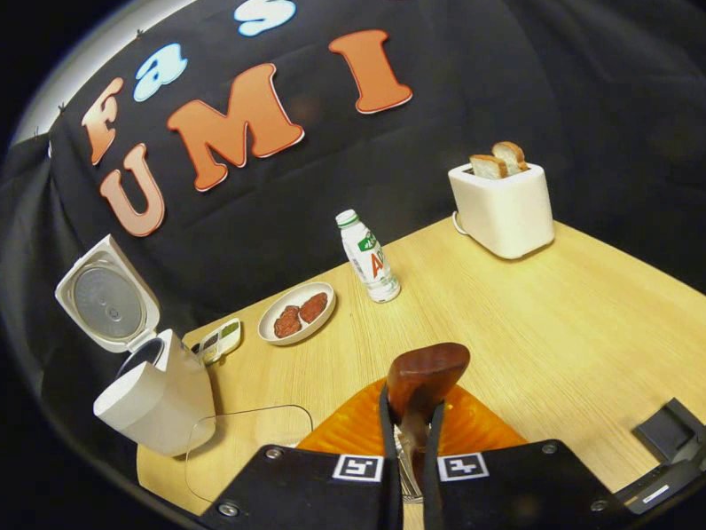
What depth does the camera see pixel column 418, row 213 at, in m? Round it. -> 0.81 m
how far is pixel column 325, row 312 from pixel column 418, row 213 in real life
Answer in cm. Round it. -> 45 cm
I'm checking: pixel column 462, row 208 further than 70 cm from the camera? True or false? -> false
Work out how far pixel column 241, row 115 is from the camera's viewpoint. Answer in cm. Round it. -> 64 cm
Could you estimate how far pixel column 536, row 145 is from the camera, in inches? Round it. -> 25 in
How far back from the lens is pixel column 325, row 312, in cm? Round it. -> 55 cm
